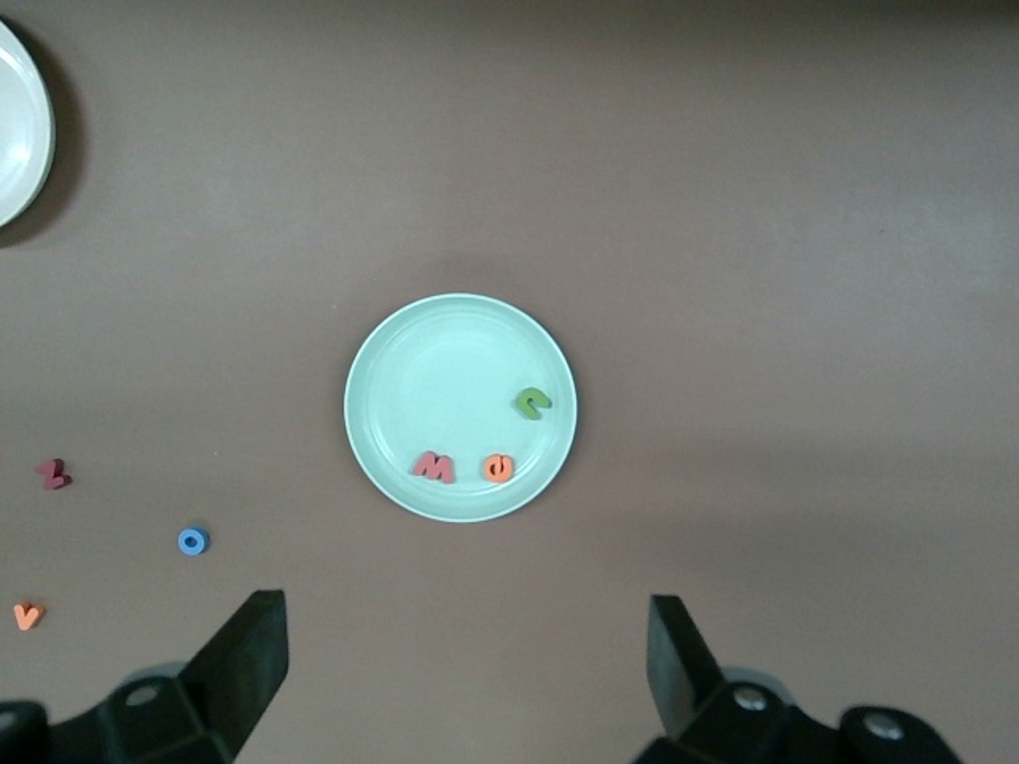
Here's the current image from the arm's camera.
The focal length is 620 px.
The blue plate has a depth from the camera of 54 cm.
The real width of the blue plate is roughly 20 cm.
